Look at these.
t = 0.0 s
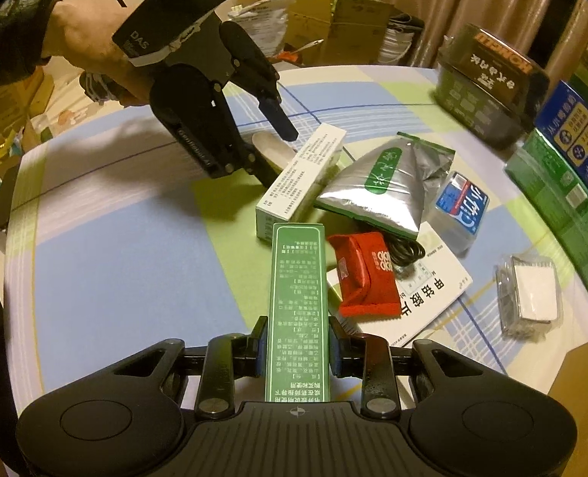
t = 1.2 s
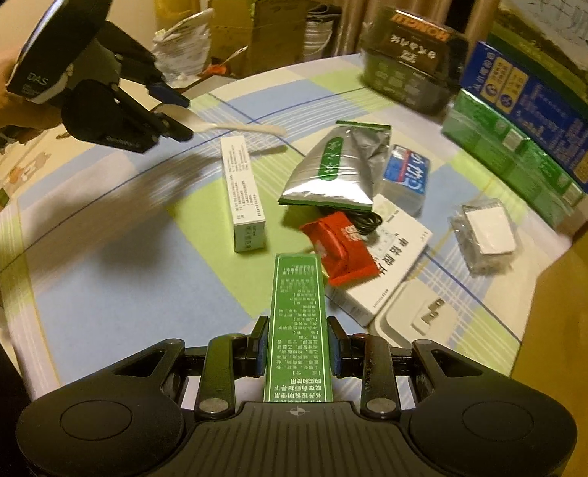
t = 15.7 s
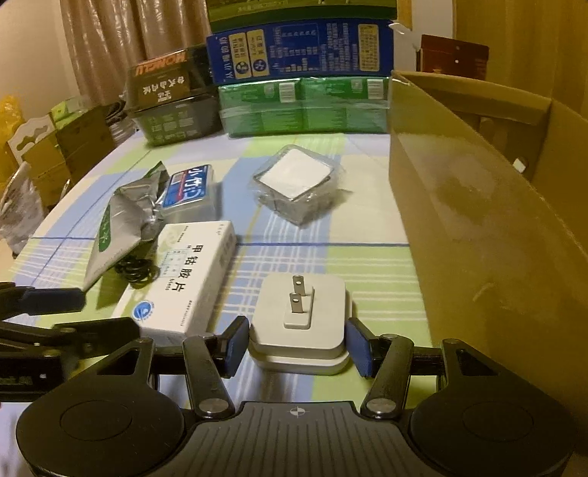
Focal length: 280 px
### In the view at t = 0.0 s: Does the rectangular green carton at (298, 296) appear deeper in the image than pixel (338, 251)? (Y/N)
N

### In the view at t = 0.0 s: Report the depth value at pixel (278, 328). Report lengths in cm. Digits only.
11.0

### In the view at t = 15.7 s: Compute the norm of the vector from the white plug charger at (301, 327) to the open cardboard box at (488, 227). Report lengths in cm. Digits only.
9.8

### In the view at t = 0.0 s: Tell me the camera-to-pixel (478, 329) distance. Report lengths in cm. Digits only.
20.4

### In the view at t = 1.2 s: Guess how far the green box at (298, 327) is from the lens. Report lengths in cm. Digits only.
11.0

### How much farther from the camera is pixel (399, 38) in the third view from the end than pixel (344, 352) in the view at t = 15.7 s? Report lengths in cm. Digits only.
93.9

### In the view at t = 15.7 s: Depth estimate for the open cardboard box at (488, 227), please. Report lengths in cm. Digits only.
9.4

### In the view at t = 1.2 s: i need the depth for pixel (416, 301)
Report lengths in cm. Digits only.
20.6

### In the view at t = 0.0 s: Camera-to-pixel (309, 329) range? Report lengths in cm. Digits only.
11.0

